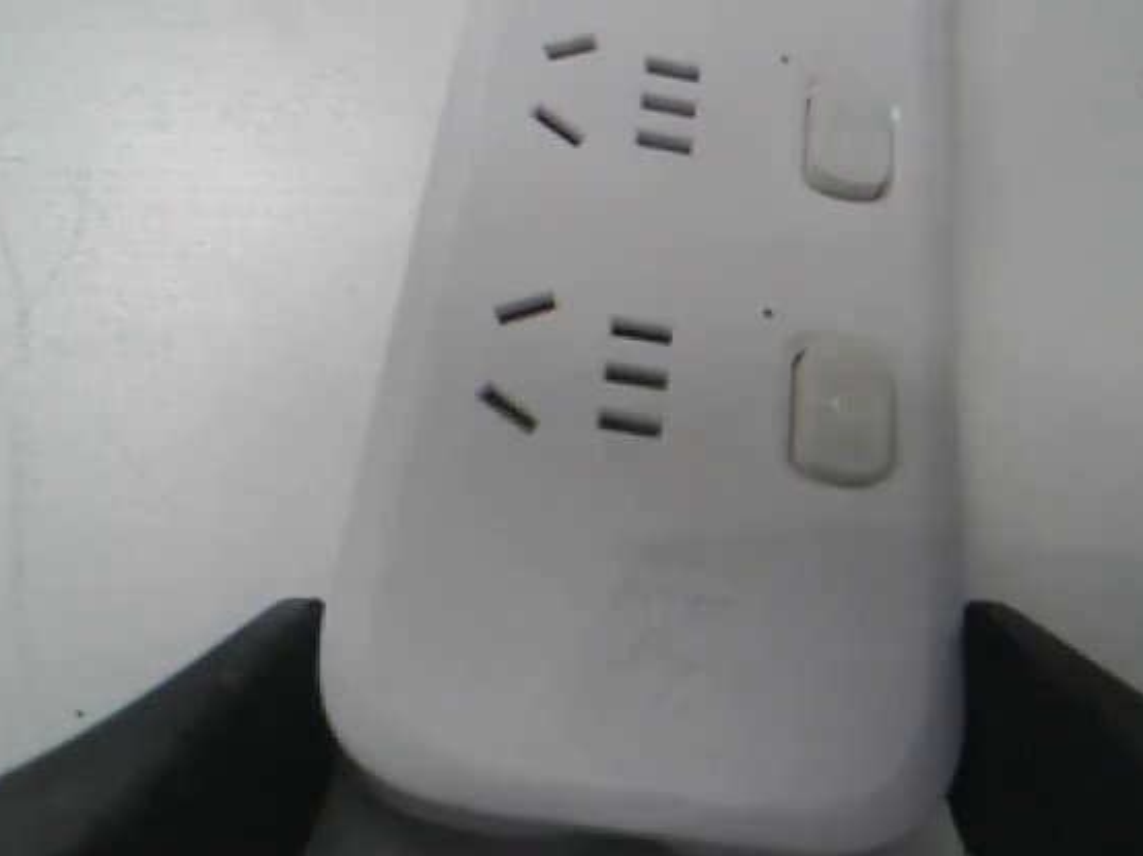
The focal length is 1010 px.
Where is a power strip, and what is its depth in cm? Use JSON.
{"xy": [646, 597], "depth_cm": 9.8}
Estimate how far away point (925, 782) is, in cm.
9.8
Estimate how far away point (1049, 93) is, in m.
0.18
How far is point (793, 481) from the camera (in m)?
0.11
